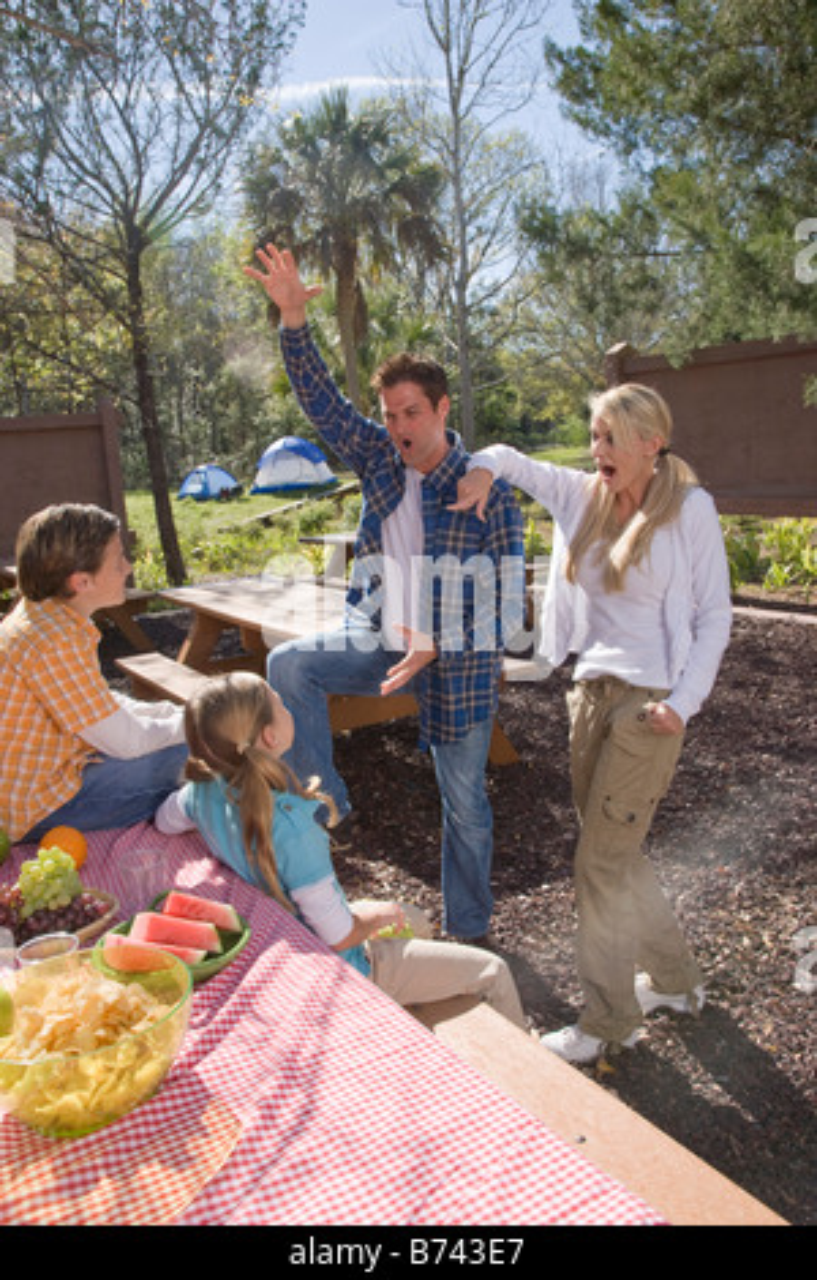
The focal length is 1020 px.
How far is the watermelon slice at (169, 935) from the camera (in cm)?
165.3
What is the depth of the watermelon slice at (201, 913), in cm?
174.1
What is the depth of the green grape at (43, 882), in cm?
185.9
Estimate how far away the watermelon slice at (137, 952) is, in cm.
148.7
